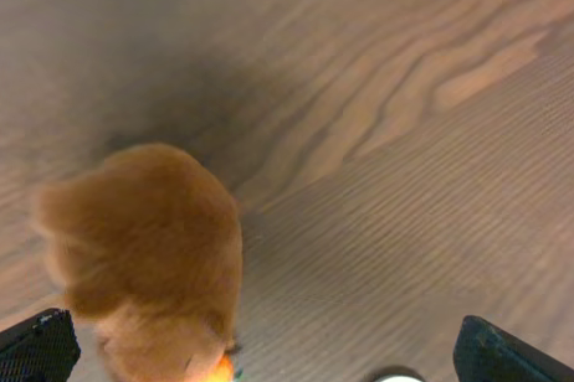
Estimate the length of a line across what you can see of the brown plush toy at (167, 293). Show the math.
True span ≈ 10.8 cm
Edges: (107, 159), (205, 378)
Span in the image = √((205 - 107)² + (378 - 159)²) = 240 px
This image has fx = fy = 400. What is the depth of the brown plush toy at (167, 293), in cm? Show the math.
Distance from the camera = focal length × true span / span in the image = 400 × 10.8 / 240 = 18.0 cm
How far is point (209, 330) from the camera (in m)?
0.178
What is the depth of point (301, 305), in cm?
24.1
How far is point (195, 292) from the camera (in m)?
0.176
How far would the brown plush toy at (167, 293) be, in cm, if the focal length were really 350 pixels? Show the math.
Distance from the camera = focal length × true span / span in the image = 350 × 10.8 / 240 = 15.8 cm
